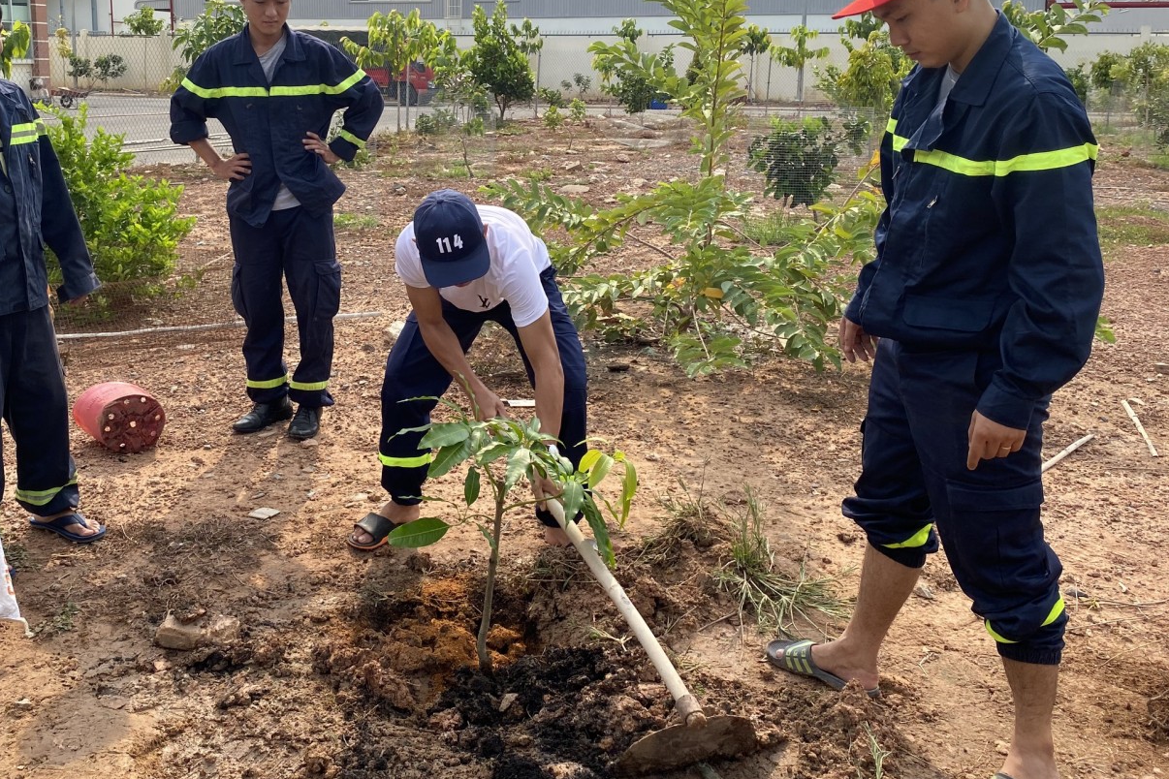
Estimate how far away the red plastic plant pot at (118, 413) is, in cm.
427.7
